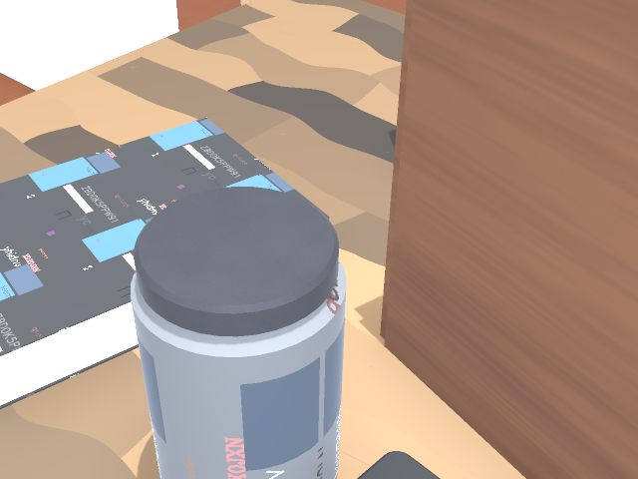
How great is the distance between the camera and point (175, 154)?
565 mm

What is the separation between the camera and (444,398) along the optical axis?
43.9 cm

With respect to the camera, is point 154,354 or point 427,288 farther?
point 427,288

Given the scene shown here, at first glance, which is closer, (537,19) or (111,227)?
(537,19)

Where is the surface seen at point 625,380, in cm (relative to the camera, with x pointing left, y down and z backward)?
(-11.9, 5.5, -32.4)

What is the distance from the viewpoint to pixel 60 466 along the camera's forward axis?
1.325 ft

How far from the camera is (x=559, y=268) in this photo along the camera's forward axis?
0.333m

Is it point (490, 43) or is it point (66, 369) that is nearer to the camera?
point (490, 43)

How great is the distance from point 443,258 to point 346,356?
99 millimetres

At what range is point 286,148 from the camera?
2.102ft

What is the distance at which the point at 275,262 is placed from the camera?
31.2cm

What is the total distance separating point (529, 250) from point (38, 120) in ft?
1.514

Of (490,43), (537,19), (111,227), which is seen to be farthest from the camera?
(111,227)

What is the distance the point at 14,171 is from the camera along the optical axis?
2.002ft

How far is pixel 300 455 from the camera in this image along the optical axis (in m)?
0.347

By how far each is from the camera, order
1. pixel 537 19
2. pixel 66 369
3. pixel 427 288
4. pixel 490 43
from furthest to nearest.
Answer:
pixel 66 369, pixel 427 288, pixel 490 43, pixel 537 19

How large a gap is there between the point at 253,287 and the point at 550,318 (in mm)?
130

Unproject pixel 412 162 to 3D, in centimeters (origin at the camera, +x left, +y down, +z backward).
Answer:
(-4.3, -3.6, -39.0)

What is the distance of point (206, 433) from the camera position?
328 mm

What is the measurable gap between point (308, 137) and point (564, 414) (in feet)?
1.150

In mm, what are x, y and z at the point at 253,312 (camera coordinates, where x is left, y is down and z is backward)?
(23, 26, -293)

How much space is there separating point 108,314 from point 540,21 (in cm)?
26.8

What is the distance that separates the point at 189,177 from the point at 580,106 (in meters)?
0.304
